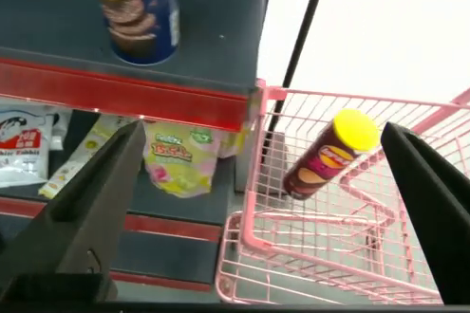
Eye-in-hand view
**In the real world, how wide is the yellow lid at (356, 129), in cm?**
My estimate is 6.8 cm.

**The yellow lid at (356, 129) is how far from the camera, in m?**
That's 0.440 m.

